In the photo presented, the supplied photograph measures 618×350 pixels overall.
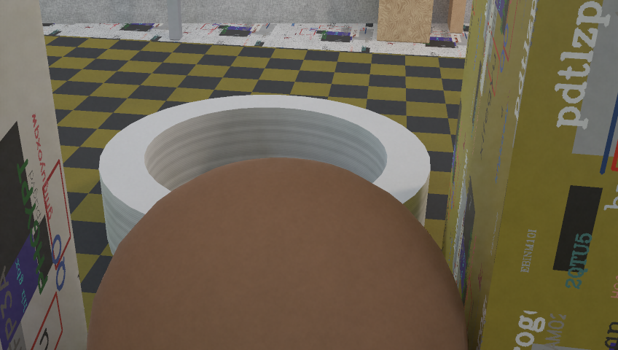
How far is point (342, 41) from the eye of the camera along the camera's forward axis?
2.641 m

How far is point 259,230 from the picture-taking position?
4.09 inches

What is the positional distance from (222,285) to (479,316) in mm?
46

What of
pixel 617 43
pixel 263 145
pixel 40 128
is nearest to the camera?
pixel 617 43

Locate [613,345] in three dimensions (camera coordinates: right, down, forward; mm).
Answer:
(48, 27, 112)

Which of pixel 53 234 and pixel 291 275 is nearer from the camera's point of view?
pixel 291 275

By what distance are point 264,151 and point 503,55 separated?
0.158 meters

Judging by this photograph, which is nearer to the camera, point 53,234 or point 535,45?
point 535,45

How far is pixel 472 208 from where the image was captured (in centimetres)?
14.4

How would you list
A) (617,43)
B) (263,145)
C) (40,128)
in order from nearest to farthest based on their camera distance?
(617,43) → (40,128) → (263,145)

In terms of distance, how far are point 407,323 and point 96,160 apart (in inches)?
7.70

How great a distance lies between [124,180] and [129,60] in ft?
0.633

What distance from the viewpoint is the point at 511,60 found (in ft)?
0.356

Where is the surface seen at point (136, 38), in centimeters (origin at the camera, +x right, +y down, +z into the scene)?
(-63.5, -50.4, 262.4)

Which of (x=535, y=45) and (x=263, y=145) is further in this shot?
(x=263, y=145)

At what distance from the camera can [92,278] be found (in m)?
0.202

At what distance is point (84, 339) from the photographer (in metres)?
0.167

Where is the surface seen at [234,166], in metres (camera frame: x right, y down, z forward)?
(-0.013, -0.001, 0.121)

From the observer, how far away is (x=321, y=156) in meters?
0.262

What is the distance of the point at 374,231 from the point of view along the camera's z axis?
0.355 feet

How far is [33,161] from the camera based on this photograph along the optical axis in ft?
0.430

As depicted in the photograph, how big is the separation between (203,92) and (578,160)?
0.854 feet
